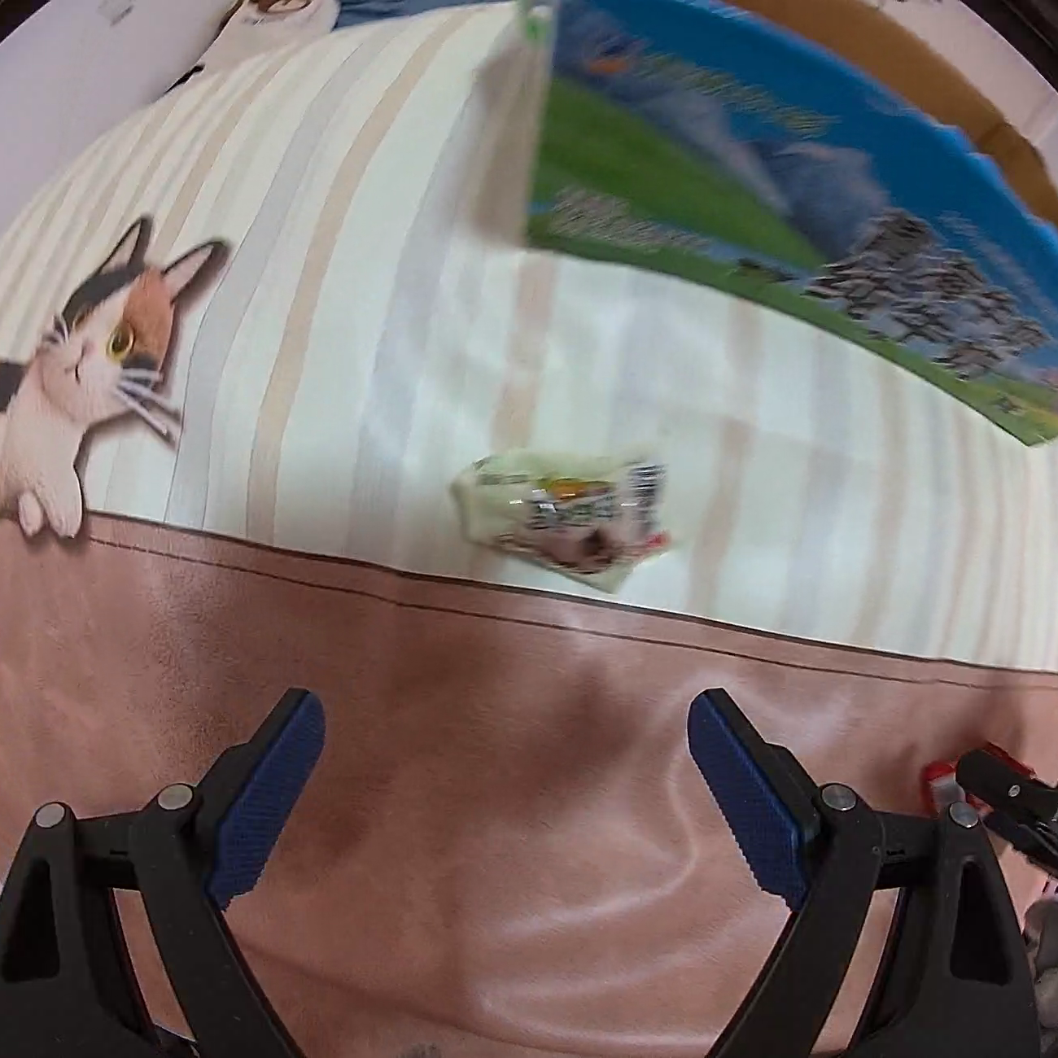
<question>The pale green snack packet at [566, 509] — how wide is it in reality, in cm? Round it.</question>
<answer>I'd say 4 centimeters.</answer>
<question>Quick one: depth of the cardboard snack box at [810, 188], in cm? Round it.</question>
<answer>It's roughly 10 centimeters from the lens.</answer>
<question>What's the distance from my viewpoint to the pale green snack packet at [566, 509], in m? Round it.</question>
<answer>About 0.17 meters from the camera.</answer>
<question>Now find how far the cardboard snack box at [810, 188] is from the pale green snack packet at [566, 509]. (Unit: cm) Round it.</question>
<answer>About 14 centimeters.</answer>
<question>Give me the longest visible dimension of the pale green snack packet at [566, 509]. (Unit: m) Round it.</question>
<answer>close to 0.07 meters</answer>
